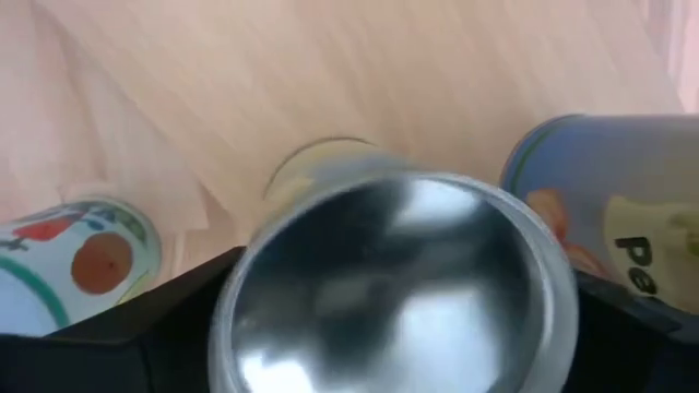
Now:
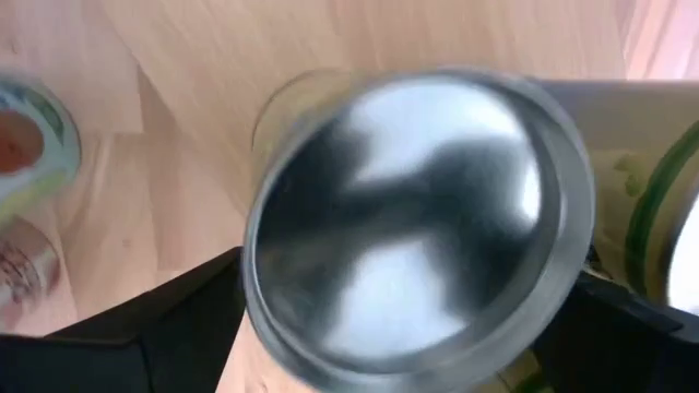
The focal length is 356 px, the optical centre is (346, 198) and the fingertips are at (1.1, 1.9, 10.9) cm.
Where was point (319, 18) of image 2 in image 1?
[343, 103]
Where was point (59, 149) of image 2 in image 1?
[144, 253]
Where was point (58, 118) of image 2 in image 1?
[142, 228]
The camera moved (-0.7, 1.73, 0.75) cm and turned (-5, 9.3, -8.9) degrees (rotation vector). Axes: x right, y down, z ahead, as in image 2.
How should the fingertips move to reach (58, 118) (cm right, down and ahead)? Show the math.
Same point in image 1: (142, 228)
Lens distortion: small
With the camera's turn undone = (142, 228) rotated by (5, -9.3, 8.9) degrees = (57, 158)
Parallax in y = 158 − 118 = 40 px
Pixels from centre = 158 − 198 = -40 px
Depth = (focal length × move down − pixels from centre × move ahead) ÷ parallax = (356 × 1.73 − (-40) × 0.75) ÷ 40 = (615.88 − (-30)) ÷ 40 = 645.88 ÷ 40 = 16.1 cm
Right of the camera ≈ -13.2 cm
Down from the camera ≈ -3.7 cm
Offset = (right, down, depth) − fingertips = (-13.2, -3.7, 16.1) − (1.1, 1.9, 10.9) = (-14.3, -5.6, 5.2) cm
Is that point where the fingertips would close? no
